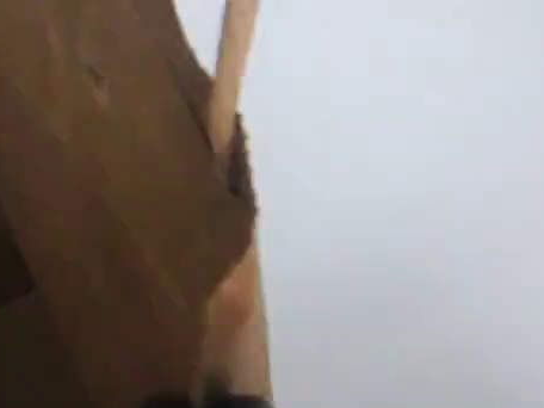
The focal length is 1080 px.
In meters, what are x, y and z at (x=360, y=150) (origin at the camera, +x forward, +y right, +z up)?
(0.396, 0.032, 0.019)

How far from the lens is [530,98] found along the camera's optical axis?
396mm

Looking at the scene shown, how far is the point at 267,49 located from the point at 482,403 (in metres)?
0.16

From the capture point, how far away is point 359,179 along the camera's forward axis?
390mm

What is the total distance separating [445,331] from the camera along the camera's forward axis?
14.27 inches

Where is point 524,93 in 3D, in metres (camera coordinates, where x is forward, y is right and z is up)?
(0.397, 0.090, 0.040)

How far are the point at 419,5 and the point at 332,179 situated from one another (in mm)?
80

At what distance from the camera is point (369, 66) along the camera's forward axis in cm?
41.0

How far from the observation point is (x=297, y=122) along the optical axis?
404mm

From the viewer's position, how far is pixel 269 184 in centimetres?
39.5

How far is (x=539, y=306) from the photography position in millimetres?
362

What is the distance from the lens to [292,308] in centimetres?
37.3

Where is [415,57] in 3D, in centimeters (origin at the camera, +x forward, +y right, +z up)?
(40.9, 5.3, 5.4)

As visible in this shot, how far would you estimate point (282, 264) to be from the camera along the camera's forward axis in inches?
15.01

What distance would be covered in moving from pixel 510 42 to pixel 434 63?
0.092ft
